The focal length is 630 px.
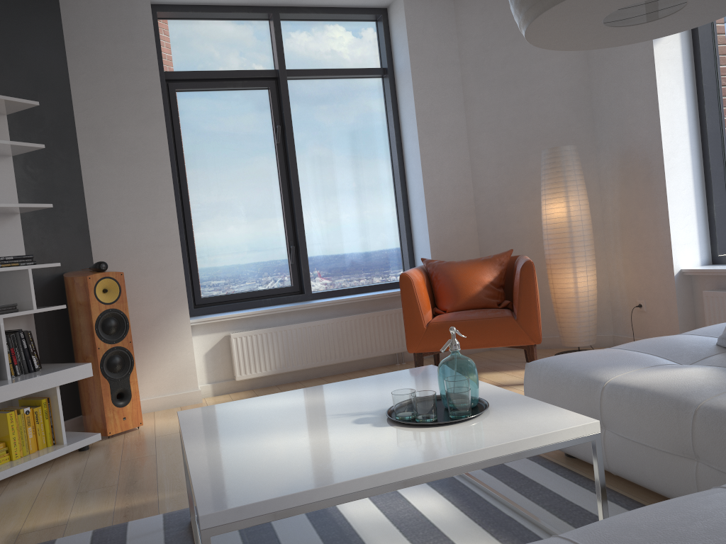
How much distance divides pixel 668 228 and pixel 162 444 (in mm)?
3522

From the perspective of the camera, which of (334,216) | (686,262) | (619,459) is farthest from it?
(334,216)

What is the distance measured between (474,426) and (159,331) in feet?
10.4

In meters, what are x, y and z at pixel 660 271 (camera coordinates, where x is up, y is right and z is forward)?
(0.00, 2.07, 4.37)

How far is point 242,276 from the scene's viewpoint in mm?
5118

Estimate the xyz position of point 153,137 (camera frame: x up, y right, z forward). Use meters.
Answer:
(0.95, -1.48, 4.45)

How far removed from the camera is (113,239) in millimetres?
4367

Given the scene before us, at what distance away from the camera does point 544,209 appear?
459 centimetres

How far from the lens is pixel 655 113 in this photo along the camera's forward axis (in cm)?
424

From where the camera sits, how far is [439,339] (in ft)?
13.4

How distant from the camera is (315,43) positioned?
5306mm

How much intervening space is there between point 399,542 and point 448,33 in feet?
14.0

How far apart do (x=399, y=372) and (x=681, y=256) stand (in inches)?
103

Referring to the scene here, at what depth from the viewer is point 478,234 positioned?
5.28 metres

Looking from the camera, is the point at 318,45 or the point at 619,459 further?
the point at 318,45

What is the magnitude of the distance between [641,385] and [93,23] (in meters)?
4.12

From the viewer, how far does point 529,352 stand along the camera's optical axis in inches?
159

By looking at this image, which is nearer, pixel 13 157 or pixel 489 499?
pixel 489 499

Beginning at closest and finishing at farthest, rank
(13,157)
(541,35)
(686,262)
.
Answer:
(541,35)
(13,157)
(686,262)

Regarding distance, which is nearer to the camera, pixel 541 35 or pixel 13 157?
pixel 541 35

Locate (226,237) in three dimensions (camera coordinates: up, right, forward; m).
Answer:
(0.28, -1.10, 5.07)

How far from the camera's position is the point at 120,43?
14.4ft

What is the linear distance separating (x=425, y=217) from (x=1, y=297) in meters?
3.08
